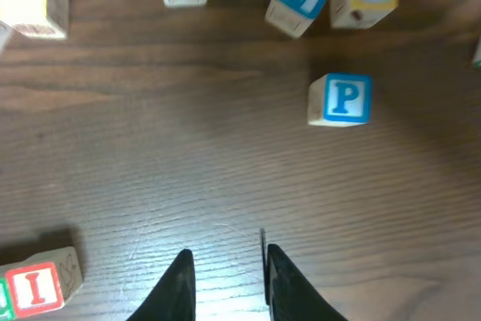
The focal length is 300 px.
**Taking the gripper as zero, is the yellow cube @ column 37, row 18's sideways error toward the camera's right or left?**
Left

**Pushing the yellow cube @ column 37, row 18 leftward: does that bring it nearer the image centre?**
No

